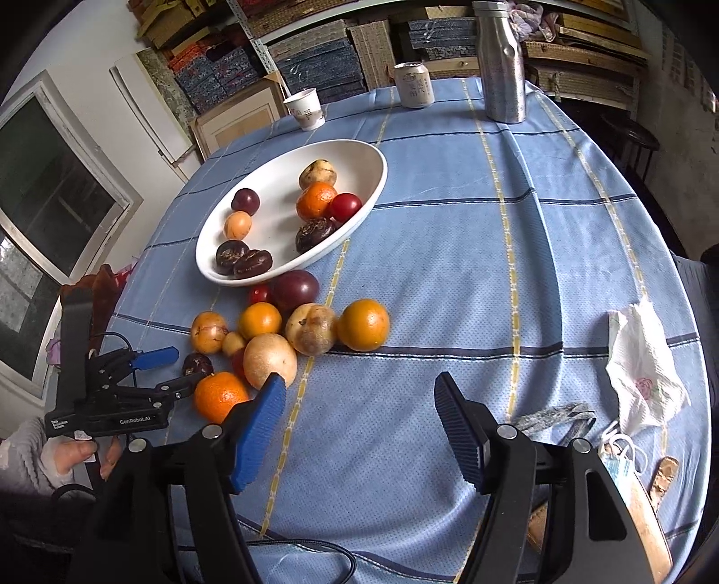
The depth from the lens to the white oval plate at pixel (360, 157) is 31.6 cm.
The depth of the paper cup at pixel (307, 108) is 44.5 cm.
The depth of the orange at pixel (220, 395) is 18.6 cm.
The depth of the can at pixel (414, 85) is 36.6 cm.
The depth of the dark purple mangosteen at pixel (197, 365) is 23.1 cm.
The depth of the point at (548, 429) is 13.1 cm.
